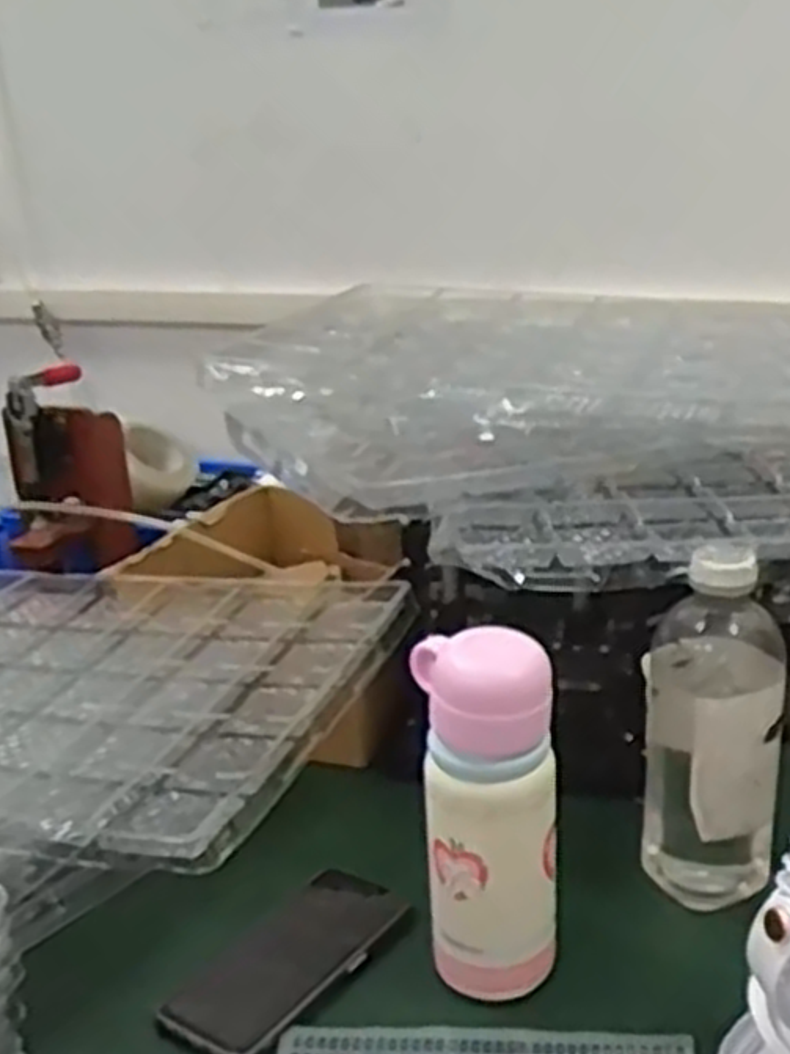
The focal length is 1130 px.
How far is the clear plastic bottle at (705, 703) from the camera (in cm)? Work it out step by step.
Edges: (712, 542), (712, 912)
Actual size ≈ 23.3 cm
Size in pixels = 912 − 542 = 370 px
Depth = focal length × actual size ÷ size in pixels = 1130 × 23.3 ÷ 370 = 71.2 cm
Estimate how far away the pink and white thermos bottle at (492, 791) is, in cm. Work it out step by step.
Edges: (478, 626), (506, 1002)
Actual size ≈ 21.7 cm
Size in pixels = √((506 − 478)² + (1002 − 626)²) = 377 px
Depth = focal length × actual size ÷ size in pixels = 1130 × 21.7 ÷ 377 = 65.0 cm
